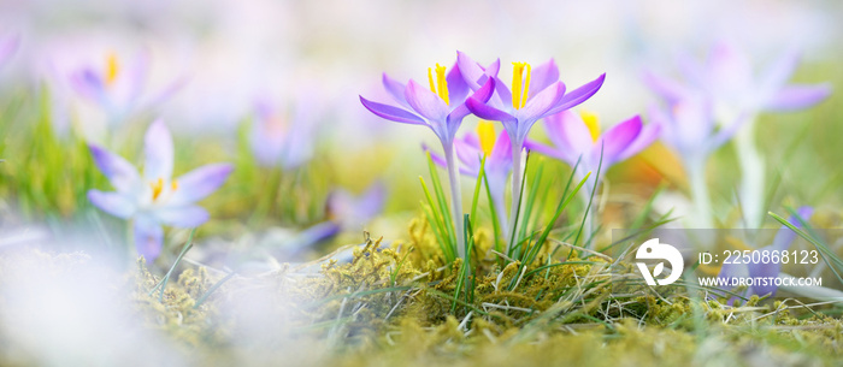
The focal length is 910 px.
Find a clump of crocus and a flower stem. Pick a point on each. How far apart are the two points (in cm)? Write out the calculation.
Clump of crocus: pixel (437, 116), depth ≈ 42.2 cm
Flower stem: pixel (455, 197), depth ≈ 44.3 cm
Offset across the image ≈ 3.9 cm
Depth offset = 44.3 − 42.2 = 2.1 cm
Straight-line distance = √(offset across the image² + depth offset²) = √(3.9² + 2.1²) = 4.4 cm
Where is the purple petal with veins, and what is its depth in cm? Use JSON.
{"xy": [158, 153], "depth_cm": 52.5}
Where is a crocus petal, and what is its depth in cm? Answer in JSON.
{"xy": [391, 113], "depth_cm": 42.0}
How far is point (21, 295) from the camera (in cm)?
40.8
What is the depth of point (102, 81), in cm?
57.4
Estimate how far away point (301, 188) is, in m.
0.681
